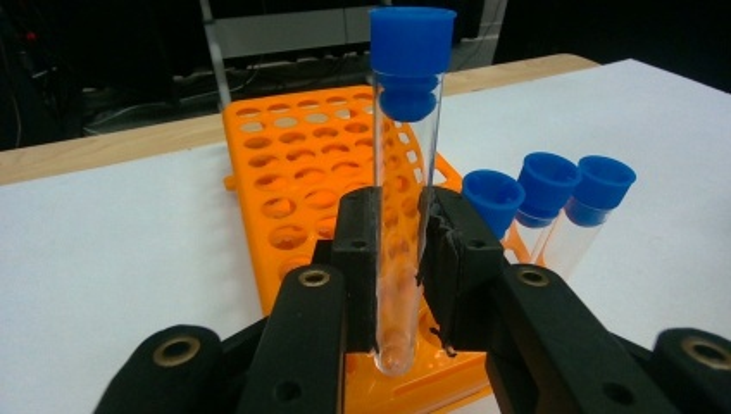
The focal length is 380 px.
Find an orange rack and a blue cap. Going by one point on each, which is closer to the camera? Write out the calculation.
Orange rack: pixel (297, 133), depth ≈ 25.3 cm
Blue cap: pixel (493, 194), depth ≈ 9.4 cm
Comparison: 9.4 < 25.3
Closer to the camera: blue cap
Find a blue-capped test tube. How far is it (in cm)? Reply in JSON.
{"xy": [607, 176], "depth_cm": 11.6}
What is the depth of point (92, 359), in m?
0.178
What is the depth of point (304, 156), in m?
0.236
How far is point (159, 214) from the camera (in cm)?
25.6
